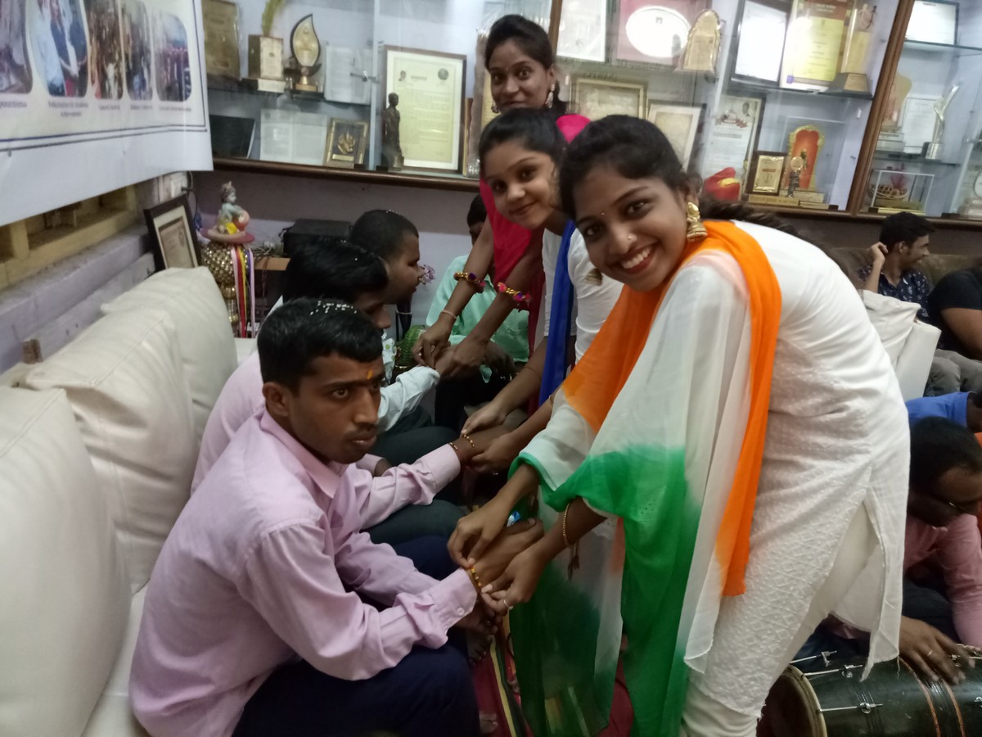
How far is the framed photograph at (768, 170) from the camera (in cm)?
327.7
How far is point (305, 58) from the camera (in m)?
2.783
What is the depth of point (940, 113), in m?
3.441
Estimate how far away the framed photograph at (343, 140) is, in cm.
287.3
